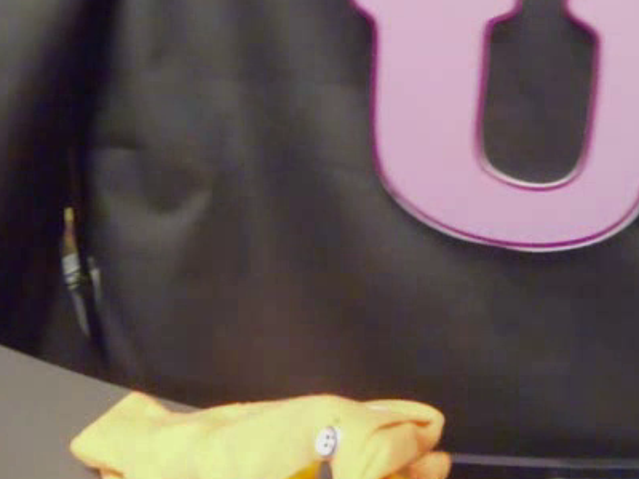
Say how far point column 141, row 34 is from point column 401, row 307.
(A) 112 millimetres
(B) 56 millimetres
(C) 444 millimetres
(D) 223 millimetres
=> (C) 444 millimetres
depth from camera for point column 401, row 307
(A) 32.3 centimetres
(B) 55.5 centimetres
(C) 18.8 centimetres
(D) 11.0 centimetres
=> (B) 55.5 centimetres
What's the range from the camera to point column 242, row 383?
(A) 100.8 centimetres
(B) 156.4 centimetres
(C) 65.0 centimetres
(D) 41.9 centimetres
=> (C) 65.0 centimetres
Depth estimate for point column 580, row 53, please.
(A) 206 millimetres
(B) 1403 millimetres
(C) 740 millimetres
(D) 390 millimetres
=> (D) 390 millimetres
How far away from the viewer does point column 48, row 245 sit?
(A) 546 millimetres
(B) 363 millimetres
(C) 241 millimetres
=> (A) 546 millimetres
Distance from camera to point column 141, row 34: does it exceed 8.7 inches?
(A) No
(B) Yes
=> (B) Yes
